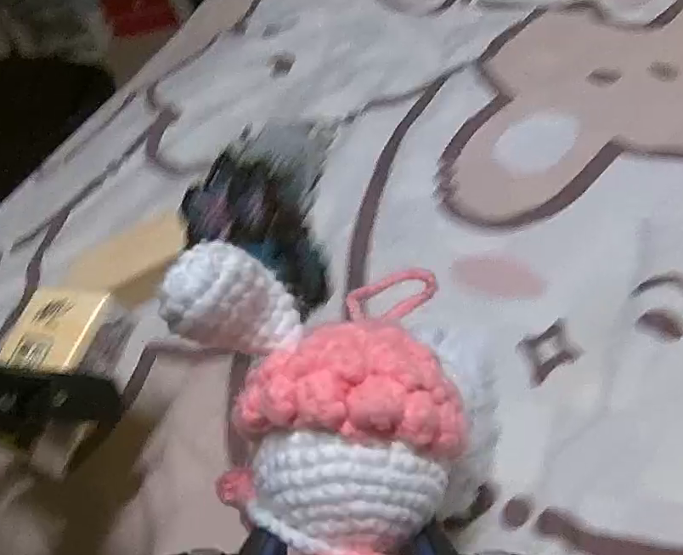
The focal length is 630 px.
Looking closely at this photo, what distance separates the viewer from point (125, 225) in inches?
16.63

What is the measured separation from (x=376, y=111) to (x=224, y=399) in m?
0.249

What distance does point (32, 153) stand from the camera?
1.088 m

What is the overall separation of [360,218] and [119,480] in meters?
0.197

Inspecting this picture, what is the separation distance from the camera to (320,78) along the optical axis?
1.665ft

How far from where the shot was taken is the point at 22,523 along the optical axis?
10.46 inches

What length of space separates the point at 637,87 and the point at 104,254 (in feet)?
1.235

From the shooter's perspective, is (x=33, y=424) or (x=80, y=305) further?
(x=80, y=305)

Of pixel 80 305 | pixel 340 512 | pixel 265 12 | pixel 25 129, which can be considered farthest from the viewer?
pixel 25 129

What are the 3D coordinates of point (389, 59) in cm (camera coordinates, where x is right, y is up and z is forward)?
(3.9, 18.2, 50.3)

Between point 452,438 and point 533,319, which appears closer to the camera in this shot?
point 452,438

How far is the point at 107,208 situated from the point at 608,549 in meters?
0.392

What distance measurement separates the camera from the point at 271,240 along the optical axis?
305 mm

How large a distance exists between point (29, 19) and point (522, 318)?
1.889 m

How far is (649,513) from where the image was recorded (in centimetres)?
20.8

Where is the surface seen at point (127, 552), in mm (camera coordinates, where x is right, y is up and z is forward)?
(-95, -117, 246)

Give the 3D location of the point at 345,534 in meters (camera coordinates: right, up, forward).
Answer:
(0.001, -0.048, 0.113)

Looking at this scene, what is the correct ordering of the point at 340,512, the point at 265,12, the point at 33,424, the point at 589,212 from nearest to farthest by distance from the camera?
the point at 340,512, the point at 33,424, the point at 589,212, the point at 265,12

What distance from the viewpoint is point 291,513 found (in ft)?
0.379

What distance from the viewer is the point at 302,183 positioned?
1.278 ft

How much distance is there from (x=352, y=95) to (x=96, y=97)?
0.873 meters

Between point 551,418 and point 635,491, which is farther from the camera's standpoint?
point 551,418

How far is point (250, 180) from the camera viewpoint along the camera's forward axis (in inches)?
12.33
